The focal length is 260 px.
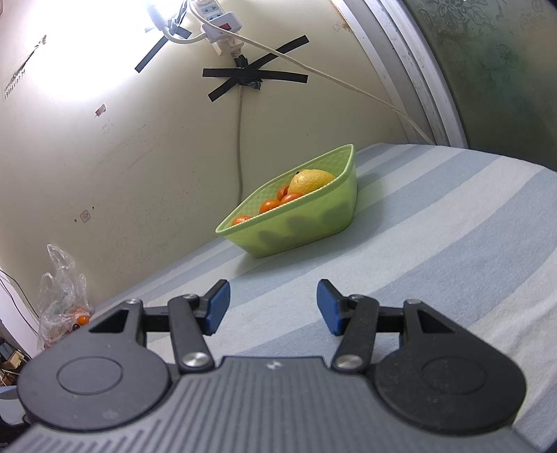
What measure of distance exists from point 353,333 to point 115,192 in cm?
59.9

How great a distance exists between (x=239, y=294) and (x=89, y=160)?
50.8cm

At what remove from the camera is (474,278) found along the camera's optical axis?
117 millimetres

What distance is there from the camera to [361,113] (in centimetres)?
49.4

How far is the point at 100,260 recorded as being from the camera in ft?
1.869

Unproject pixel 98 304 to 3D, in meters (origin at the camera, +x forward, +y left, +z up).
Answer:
(0.598, 0.495, -0.232)

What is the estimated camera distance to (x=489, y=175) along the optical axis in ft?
0.586

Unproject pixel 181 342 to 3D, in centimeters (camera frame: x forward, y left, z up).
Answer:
(6.5, 2.6, -3.4)

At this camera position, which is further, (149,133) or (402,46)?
(149,133)

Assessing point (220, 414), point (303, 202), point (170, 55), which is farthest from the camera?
point (170, 55)

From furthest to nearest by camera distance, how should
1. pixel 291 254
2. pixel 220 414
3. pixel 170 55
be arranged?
pixel 170 55 > pixel 291 254 > pixel 220 414

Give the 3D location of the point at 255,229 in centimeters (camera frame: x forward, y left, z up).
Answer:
(27.3, 1.7, -0.6)

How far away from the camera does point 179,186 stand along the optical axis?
526mm

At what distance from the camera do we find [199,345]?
0.065 m

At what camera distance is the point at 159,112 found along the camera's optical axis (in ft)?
1.543

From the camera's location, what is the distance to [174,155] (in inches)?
19.82

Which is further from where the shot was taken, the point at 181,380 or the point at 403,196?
the point at 403,196

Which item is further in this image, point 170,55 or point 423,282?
point 170,55

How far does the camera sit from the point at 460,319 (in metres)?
0.103

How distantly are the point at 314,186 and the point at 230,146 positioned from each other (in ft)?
0.957

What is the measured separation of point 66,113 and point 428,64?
768 millimetres

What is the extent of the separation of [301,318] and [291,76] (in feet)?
1.515

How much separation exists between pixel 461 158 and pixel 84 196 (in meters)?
0.737
